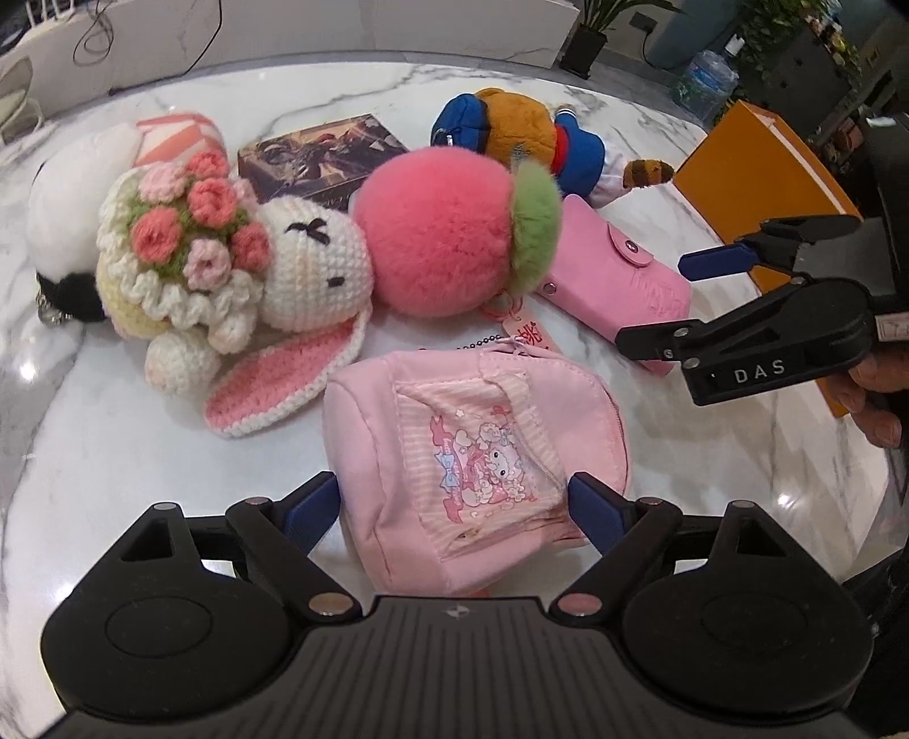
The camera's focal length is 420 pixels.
1. Which side of the crocheted white bunny is the pink zip pouch on in the image, left or right?
A: right B: left
A
2. Which way in the image, up or down, should the robot move the crocheted white bunny to put it at the dark illustrated box at [324, 154]?
A: down B: up
B
3. hey, quick one: if someone slid the crocheted white bunny over to the dark illustrated box at [324, 154], would it be getting closer to the camera or farther from it?
A: closer B: farther
B
4. Moving the dark illustrated box at [324, 154] horizontally to reach the pink zip pouch: right or left?
A: right B: left
A
5. At a 10 cm opening, is the pink zip pouch narrow enough for the gripper fingers?
A: No B: Yes
B
6. On screen, relative to the pink zip pouch, is the dark illustrated box at [324, 154] up or down?
A: up B: down
A
